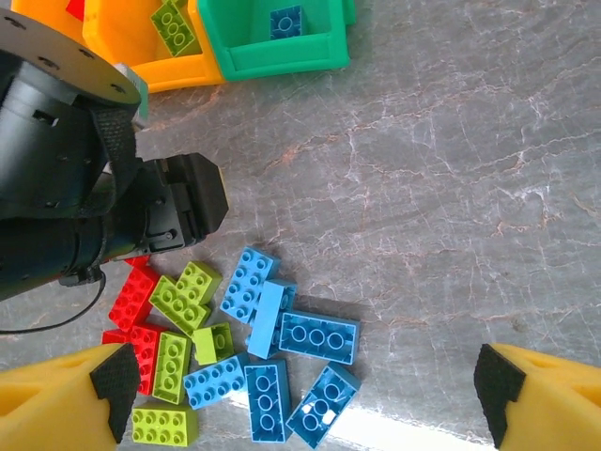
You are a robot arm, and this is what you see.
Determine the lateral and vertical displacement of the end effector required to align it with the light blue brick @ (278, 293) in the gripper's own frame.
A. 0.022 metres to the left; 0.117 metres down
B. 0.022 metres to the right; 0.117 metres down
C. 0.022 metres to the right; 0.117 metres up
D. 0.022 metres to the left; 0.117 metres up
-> A
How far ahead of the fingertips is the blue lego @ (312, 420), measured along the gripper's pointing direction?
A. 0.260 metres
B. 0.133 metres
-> B
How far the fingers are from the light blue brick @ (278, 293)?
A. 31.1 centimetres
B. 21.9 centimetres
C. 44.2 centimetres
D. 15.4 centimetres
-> B
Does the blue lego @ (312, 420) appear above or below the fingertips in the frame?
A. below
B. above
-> A
